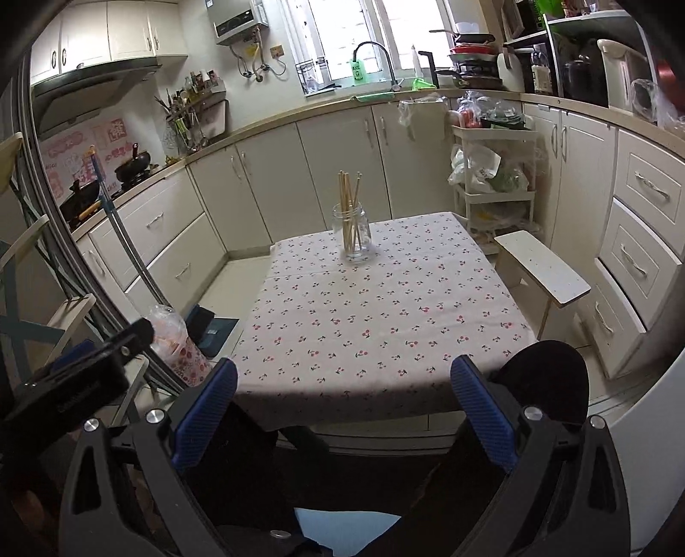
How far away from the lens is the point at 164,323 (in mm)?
754

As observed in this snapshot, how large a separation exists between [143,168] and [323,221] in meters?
1.203

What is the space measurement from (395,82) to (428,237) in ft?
4.029

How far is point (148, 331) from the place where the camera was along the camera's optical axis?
0.137 metres

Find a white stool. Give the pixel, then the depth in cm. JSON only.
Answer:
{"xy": [544, 266], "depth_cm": 66.8}

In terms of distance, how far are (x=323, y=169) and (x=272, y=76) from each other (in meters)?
0.931

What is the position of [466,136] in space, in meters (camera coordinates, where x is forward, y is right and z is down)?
(0.806, 0.466, -0.574)

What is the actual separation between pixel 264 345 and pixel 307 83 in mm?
1752

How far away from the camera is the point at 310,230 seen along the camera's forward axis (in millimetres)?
1515

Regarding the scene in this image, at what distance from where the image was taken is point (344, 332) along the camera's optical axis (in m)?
0.447

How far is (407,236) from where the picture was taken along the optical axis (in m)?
0.643

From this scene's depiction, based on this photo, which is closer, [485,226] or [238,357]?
[238,357]

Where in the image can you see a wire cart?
(492, 180)

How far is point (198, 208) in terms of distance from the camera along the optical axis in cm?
142.5

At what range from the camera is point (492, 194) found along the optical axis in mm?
931

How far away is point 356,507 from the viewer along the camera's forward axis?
0.507 m

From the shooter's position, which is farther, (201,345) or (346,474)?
(201,345)

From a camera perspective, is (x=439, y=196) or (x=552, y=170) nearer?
(x=552, y=170)

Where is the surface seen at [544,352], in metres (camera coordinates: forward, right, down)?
(0.261, 0.260, 0.084)
